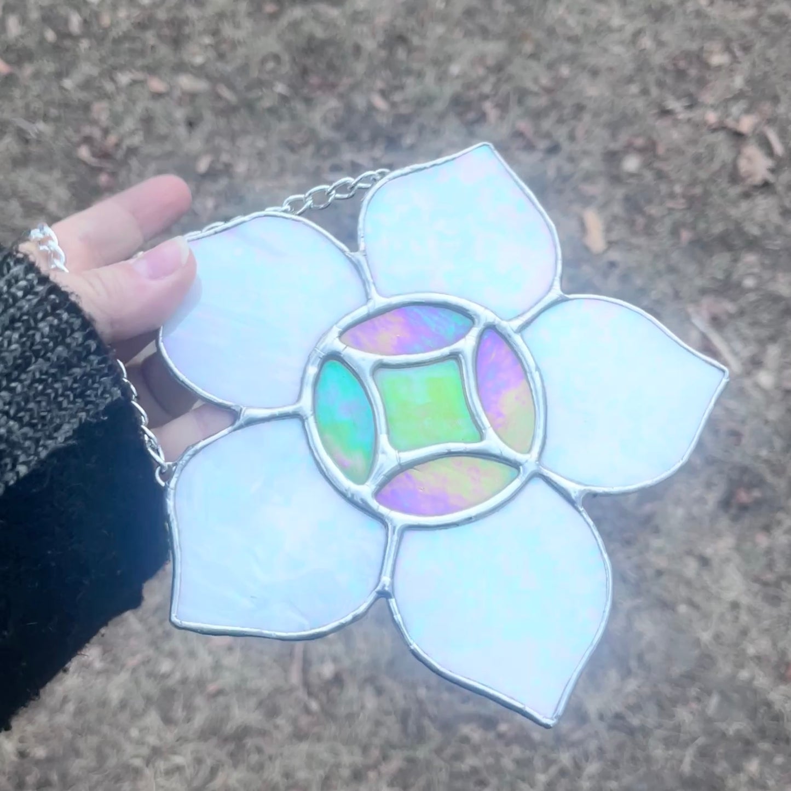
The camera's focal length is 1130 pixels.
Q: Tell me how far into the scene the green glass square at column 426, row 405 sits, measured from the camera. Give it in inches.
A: Looks like 13.8 inches.
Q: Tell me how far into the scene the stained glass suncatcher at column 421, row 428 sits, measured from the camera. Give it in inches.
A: Looks like 13.8 inches.
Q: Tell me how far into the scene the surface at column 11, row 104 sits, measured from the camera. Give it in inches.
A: Looks like 17.8 inches.
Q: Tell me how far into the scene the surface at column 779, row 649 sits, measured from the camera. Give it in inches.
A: Looks like 17.0 inches.
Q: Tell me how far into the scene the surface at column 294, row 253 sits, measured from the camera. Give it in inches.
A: Looks like 14.2 inches.
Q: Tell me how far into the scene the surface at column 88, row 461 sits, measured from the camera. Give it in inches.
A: Looks like 13.6 inches.
